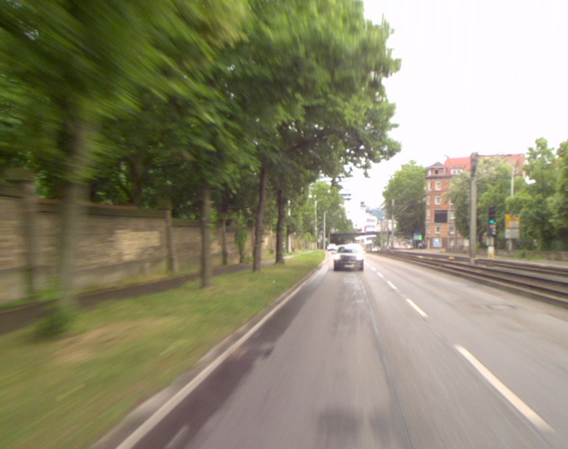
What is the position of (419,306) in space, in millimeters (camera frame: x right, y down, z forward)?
(3559, 2099, 11949)

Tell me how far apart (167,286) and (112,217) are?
3.03 metres

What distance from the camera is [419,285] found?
17.2 meters

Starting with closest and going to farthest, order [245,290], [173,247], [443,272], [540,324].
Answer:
[540,324] < [245,290] < [173,247] < [443,272]

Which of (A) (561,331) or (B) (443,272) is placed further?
(B) (443,272)

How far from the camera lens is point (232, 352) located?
7.12m

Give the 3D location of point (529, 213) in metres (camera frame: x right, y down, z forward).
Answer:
(25.32, -1.14, 46.37)

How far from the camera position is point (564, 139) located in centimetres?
3848

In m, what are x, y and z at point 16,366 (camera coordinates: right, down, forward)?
(-3.18, 1.75, 6.31)

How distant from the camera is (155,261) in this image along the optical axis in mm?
19251

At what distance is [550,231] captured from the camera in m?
54.9

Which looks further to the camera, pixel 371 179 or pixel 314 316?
pixel 371 179

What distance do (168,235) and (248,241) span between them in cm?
1413

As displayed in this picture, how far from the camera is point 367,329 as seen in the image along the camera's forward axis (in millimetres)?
8961

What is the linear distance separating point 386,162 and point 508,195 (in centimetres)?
4191

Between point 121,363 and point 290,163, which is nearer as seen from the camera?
point 121,363

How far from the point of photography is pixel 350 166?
29.5 meters

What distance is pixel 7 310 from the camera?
11045mm

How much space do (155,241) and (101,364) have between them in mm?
13138

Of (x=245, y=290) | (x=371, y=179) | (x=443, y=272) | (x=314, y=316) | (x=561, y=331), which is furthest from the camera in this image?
(x=371, y=179)

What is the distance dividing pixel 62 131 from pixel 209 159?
288 inches

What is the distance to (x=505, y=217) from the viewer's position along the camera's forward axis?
5675 centimetres

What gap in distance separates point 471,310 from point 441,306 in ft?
3.15
